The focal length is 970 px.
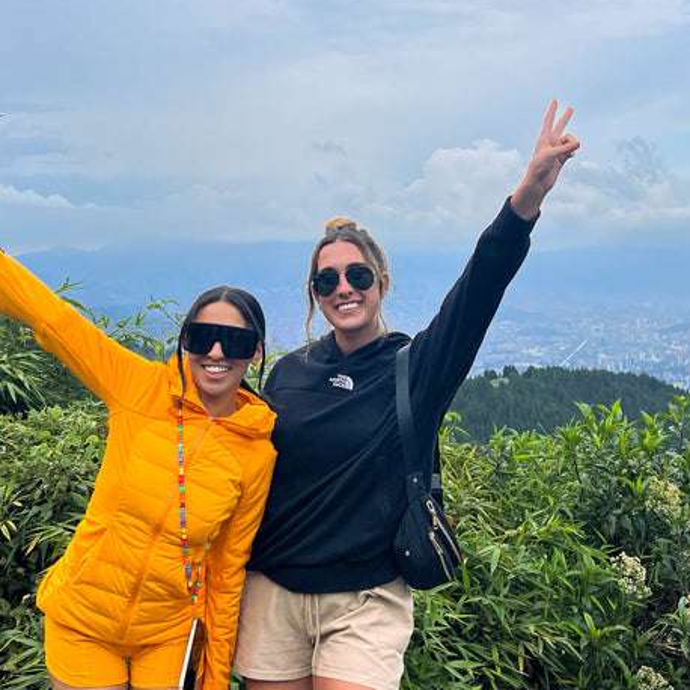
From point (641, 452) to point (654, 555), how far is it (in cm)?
51

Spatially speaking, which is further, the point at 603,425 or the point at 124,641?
the point at 603,425

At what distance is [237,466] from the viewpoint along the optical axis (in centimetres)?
281

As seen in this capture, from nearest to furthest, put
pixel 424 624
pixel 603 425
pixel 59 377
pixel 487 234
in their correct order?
1. pixel 487 234
2. pixel 424 624
3. pixel 603 425
4. pixel 59 377

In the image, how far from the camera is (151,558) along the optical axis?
9.00ft

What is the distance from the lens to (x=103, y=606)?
9.04 feet

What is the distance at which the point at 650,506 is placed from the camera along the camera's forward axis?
4669 mm

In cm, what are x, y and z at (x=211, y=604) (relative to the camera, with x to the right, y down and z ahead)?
(-39, 76, 287)

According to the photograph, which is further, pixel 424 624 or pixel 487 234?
pixel 424 624

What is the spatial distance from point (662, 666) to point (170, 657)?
262cm

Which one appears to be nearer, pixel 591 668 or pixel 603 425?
pixel 591 668

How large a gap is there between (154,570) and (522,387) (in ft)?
19.5

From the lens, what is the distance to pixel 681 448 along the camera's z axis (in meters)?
5.26

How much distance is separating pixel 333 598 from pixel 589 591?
200 cm

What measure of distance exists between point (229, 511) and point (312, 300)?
2.46 ft

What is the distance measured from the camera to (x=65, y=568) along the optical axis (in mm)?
2891

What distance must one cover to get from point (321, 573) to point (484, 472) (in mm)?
2497

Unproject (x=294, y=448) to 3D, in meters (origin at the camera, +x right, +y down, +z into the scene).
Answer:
(-0.15, 0.31, 2.91)

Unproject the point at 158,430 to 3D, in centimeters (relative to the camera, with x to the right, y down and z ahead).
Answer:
(-54, 25, 285)

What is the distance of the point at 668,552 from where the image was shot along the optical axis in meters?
4.61

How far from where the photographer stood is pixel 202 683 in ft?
9.41

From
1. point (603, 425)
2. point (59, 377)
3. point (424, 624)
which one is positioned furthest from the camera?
point (59, 377)

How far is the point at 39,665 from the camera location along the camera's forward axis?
3.68m
